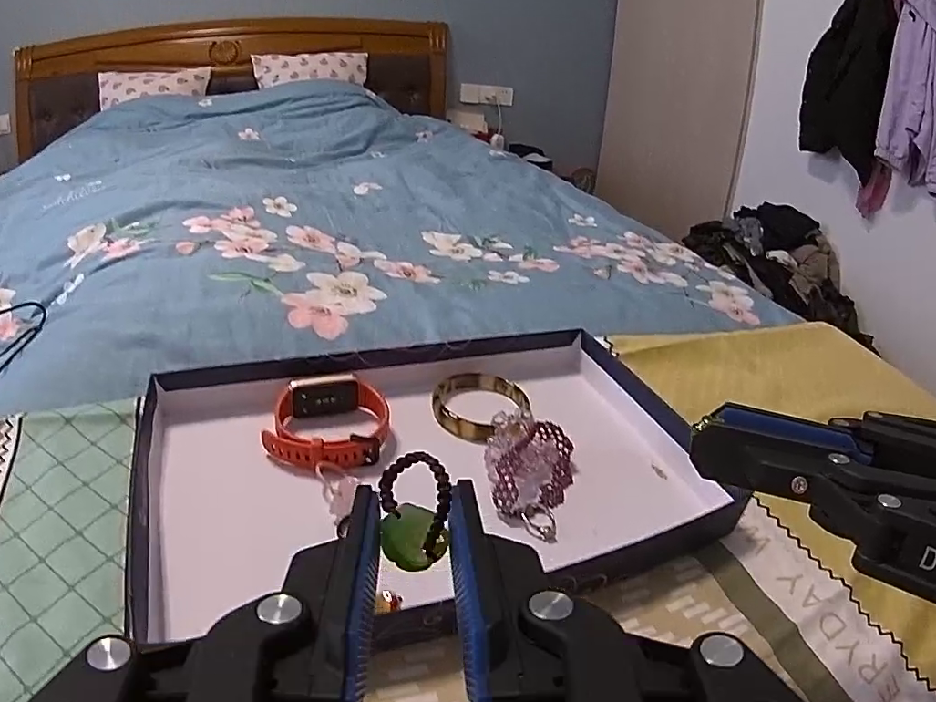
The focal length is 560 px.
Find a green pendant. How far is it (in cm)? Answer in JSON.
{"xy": [402, 532], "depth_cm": 12.6}
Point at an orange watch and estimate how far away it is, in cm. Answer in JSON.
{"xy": [336, 392], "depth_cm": 32.9}
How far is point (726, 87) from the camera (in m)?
1.704
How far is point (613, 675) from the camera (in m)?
0.063
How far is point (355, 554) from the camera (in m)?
0.095
